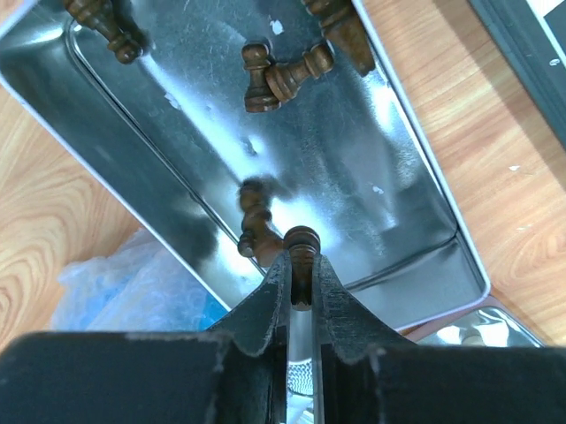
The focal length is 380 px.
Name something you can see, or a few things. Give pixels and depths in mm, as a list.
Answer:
- crumpled plastic bag (137,283): 187 mm

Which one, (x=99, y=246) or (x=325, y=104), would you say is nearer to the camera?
(x=325, y=104)

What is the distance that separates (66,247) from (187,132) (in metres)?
0.117

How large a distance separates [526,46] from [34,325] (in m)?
0.344

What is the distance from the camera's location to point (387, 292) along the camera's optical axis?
0.206 m

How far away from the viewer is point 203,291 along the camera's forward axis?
19.2 centimetres

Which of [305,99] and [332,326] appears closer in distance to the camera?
[332,326]

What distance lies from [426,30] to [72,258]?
237 millimetres

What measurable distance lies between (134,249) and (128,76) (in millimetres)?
89

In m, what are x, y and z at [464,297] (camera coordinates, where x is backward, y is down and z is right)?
(-0.174, 0.040, 0.086)

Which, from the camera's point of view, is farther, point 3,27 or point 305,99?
point 305,99

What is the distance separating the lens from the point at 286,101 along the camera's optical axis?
0.546 ft

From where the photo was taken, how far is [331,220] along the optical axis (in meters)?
0.211

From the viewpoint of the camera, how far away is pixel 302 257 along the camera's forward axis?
0.135 metres

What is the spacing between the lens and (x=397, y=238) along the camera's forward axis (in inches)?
8.35

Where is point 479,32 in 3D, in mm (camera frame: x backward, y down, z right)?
(-154, -75, 82)

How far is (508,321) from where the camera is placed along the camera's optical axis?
23.7 centimetres

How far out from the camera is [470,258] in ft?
0.580
